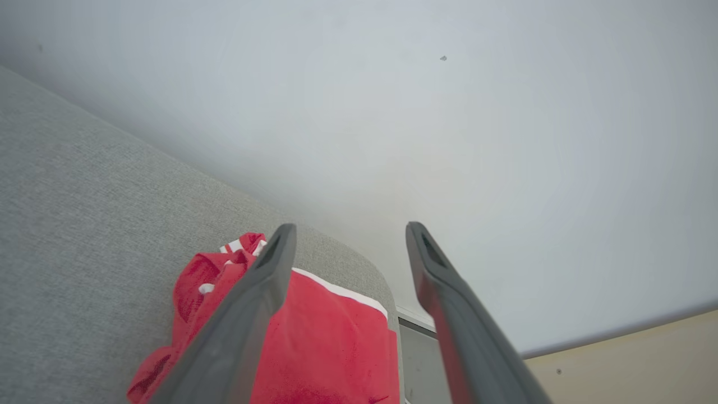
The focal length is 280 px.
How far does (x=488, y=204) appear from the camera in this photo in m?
0.434

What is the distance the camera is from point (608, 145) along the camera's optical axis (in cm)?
35.4

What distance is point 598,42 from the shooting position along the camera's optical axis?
278mm

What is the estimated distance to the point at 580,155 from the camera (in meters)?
0.367

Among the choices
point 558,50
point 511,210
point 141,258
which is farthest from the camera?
point 511,210

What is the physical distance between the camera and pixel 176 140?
38.4cm

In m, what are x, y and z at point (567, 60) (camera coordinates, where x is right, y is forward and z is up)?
(0.229, 0.292, 0.177)

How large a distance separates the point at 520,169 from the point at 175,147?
0.495 m

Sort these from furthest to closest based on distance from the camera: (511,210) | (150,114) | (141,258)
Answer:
1. (511,210)
2. (150,114)
3. (141,258)

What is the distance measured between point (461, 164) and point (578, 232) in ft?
0.856

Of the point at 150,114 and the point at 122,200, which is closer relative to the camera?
the point at 122,200

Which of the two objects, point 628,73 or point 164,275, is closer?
point 164,275

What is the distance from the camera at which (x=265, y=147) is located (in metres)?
0.385

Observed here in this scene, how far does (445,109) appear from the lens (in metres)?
0.336

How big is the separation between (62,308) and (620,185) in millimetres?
616

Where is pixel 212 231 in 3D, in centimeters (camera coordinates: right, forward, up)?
(-12.6, 23.6, -0.8)

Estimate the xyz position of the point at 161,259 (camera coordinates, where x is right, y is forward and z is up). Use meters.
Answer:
(-0.143, 0.197, -0.027)

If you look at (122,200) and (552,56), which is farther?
(552,56)

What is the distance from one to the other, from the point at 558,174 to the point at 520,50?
0.625 ft

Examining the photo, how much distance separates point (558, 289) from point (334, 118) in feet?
1.915

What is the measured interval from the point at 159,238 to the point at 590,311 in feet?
2.800

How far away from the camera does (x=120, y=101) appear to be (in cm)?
34.9

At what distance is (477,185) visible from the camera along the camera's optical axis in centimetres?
41.1
